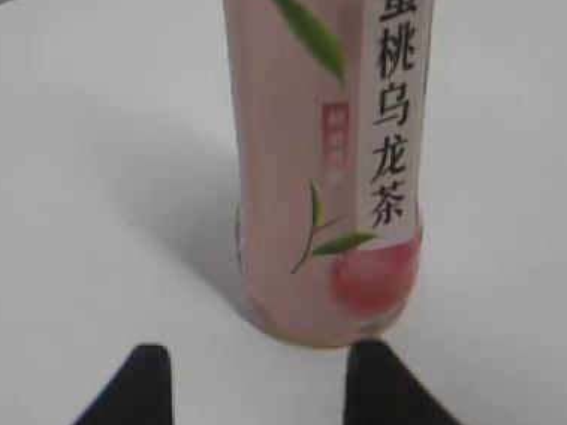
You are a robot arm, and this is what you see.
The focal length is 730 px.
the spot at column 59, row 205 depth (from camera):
30.4cm
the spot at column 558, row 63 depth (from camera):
38.5cm
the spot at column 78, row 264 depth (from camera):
27.7cm
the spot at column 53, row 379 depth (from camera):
23.7cm
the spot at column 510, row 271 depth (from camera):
27.1cm
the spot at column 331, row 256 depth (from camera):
22.2cm
